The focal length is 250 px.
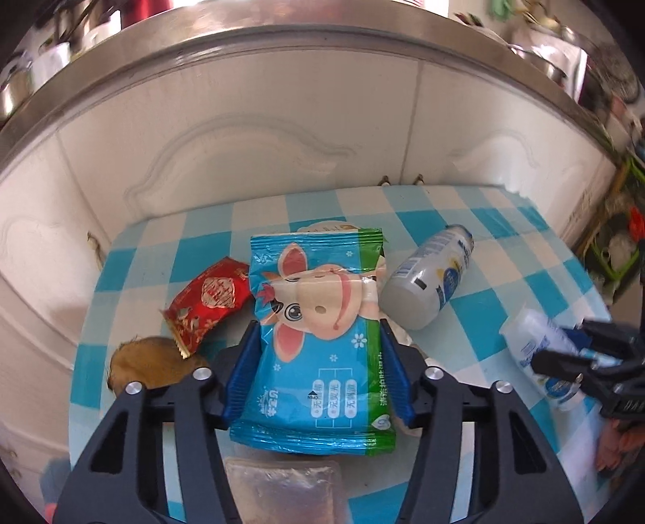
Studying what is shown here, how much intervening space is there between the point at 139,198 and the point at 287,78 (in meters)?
0.206

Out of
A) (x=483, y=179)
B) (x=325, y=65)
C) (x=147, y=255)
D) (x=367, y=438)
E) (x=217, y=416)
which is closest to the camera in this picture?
(x=217, y=416)

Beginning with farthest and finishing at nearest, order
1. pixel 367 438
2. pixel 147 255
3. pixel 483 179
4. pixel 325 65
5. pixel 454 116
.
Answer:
pixel 483 179 → pixel 454 116 → pixel 147 255 → pixel 325 65 → pixel 367 438

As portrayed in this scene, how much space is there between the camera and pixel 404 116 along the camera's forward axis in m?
0.227

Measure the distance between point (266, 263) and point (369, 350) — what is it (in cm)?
7.1

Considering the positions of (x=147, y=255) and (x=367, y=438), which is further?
(x=147, y=255)

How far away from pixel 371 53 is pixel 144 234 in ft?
0.995

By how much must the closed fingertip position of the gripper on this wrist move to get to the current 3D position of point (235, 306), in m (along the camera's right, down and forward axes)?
(-0.053, -0.007, 0.021)

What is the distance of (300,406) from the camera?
0.298 feet

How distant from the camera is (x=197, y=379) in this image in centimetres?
7.0

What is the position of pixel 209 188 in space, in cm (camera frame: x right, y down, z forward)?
(-12.0, -8.3, 24.4)

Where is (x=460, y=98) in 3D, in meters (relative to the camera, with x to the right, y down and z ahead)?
(0.171, -0.200, 0.212)

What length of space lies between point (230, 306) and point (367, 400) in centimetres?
10.2

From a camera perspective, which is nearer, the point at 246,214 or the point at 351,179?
the point at 246,214

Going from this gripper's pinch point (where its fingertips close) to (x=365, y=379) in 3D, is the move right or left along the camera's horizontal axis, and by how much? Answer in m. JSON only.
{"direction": "right", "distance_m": 0.020}

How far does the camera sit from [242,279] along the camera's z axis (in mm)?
163

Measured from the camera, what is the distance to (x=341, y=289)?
119 mm

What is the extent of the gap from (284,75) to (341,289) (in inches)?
7.68

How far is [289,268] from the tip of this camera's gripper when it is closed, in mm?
36

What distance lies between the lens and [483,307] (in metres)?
0.171

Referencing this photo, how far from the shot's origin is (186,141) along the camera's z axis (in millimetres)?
197

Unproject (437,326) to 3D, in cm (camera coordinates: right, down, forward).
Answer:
(8.7, 4.6, 16.2)

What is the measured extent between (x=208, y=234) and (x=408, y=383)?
0.217 meters

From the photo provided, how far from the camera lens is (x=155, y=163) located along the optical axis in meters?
0.201

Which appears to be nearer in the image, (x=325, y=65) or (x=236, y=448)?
(x=236, y=448)

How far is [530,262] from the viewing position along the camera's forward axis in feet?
0.677

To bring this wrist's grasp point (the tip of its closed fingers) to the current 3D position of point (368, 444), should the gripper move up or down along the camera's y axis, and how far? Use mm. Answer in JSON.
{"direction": "down", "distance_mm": 40}
